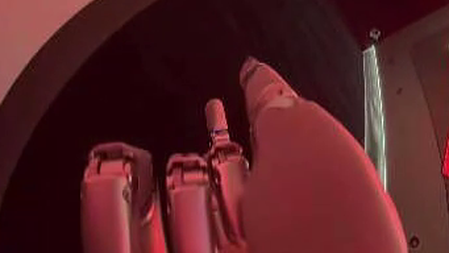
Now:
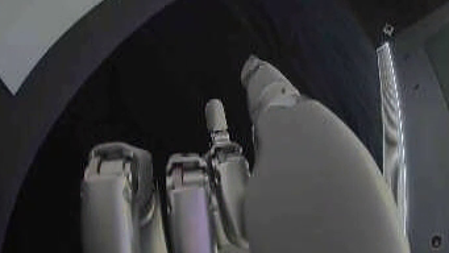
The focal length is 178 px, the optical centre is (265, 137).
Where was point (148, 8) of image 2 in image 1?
[127, 11]
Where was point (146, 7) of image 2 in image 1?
[126, 10]
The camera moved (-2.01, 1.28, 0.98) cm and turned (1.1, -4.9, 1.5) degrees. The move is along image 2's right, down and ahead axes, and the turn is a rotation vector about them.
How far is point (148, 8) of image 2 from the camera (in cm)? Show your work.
Match in image 1: (127, 11)
Lens distortion: too large to triangulate
Depth by eye ~ 22.9 cm
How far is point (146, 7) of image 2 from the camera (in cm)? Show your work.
Match in image 1: (126, 10)
Lens distortion: too large to triangulate
Depth by eye ~ 22.3 cm
